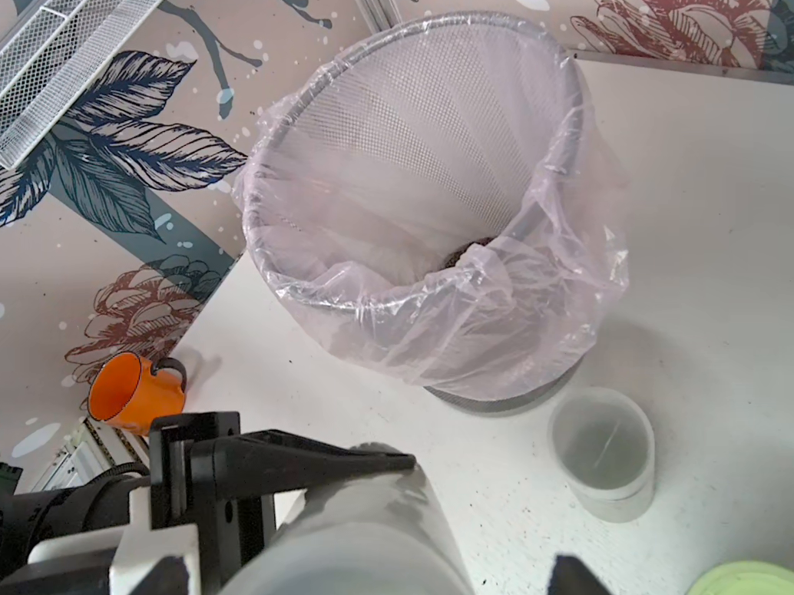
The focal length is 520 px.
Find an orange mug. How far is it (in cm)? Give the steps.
Location: (137, 393)
Edges: (90, 388), (184, 400)
Size in the image = sqrt((184 - 90)^2 + (400 - 388)^2) = 95 px
Actual size: about 11.8 cm
Distance from the camera = focal length * actual size / size in the image = 520 * 11.8 / 95 = 64.6 cm
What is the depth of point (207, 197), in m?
0.802
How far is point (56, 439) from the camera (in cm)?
76.2
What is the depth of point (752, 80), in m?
0.548
